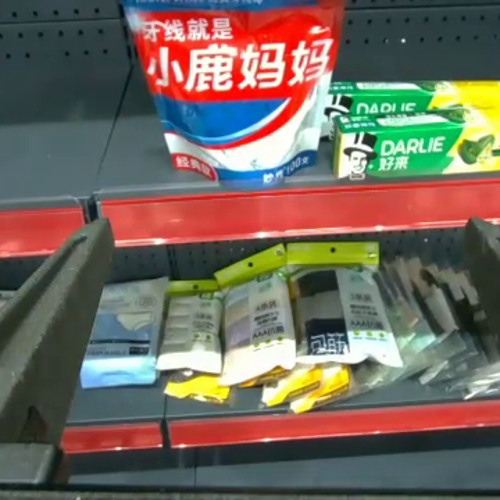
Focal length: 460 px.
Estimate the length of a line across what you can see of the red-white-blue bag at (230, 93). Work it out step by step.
Real size ≈ 13.1 cm
Endpoints: (152, 93), (327, 93)
Size in pixels = 327 - 152 = 175 px
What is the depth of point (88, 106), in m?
0.515
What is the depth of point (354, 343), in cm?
66.3
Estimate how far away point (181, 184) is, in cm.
37.5
